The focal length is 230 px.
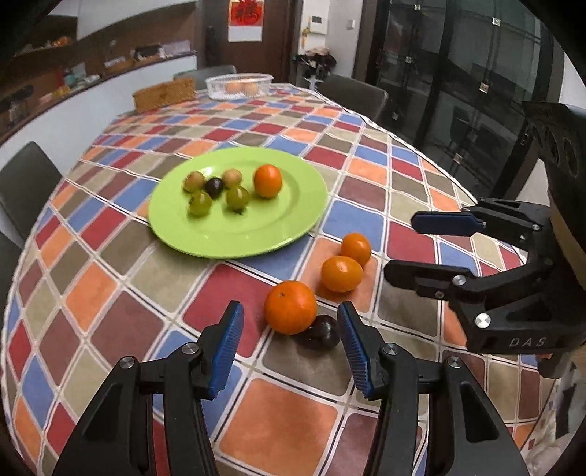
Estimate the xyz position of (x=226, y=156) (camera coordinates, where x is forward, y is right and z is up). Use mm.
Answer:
(316, -98, 142)

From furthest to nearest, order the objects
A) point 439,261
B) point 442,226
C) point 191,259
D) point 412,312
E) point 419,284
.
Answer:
point 439,261, point 191,259, point 412,312, point 442,226, point 419,284

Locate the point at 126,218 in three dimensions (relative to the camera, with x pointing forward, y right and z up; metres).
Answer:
(0.242, -0.219, 0.042)

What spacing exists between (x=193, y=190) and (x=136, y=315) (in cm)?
16.8

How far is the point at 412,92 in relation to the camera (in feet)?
3.765

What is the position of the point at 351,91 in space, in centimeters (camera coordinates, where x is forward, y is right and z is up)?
(64.3, 21.5, 56.4)

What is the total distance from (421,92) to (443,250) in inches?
60.40

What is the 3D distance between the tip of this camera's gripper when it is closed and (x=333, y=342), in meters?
0.049

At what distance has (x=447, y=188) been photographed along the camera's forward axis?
0.363 m

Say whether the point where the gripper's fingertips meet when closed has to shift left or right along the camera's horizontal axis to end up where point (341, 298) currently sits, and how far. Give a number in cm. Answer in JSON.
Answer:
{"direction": "right", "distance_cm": 4.6}

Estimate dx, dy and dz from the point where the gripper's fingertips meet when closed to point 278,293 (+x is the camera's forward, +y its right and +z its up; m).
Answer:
(0.030, -0.009, 0.003)

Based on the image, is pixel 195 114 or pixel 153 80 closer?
pixel 195 114

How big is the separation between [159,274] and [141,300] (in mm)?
32

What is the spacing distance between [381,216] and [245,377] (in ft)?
0.792

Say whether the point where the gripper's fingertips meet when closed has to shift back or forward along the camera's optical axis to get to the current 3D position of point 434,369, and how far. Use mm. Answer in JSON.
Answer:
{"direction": "back", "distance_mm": 65}

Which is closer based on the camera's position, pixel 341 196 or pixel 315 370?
pixel 315 370

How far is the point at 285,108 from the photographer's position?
0.576 m

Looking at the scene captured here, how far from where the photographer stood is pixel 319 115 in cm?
55.2

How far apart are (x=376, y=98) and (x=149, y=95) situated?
814mm

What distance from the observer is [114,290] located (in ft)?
0.576

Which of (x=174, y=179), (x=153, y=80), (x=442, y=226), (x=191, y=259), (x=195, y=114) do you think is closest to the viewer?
(x=442, y=226)

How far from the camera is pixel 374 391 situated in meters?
0.063

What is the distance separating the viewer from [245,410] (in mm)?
128

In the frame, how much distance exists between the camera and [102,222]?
0.768 feet

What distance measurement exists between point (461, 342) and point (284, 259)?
0.205 meters

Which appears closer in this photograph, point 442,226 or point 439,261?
point 442,226

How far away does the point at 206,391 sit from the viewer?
0.206 feet
